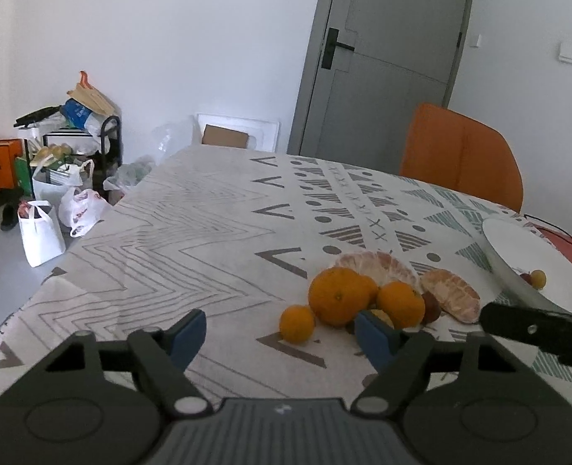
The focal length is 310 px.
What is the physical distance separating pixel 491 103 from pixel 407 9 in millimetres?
695

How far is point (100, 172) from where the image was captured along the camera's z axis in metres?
1.462

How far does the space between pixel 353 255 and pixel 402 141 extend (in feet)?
5.506

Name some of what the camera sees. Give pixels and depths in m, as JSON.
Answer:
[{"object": "orange chair", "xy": [460, 155], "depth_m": 0.803}, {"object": "patterned tablecloth", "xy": [211, 230], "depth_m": 0.284}, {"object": "grey door", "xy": [385, 59], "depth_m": 1.460}]

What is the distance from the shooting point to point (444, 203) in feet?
1.562

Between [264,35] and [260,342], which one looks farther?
[264,35]

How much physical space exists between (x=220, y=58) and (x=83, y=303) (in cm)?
161.6

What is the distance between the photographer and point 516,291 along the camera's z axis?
26.2 cm

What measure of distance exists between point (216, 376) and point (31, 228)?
1310 mm

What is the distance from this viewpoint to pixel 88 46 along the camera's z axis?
130.0 cm

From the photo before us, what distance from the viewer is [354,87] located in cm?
154.7

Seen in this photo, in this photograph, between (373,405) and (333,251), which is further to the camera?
(333,251)

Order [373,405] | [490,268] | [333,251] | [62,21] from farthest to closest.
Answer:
[62,21] > [490,268] > [333,251] > [373,405]

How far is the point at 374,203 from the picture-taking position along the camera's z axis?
0.406 metres

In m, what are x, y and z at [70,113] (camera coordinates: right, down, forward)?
(-1.163, -0.654, 1.292)

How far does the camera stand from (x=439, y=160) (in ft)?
2.517

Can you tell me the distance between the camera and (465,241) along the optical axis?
0.367 metres

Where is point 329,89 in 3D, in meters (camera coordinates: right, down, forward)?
(0.239, -0.778, 1.553)
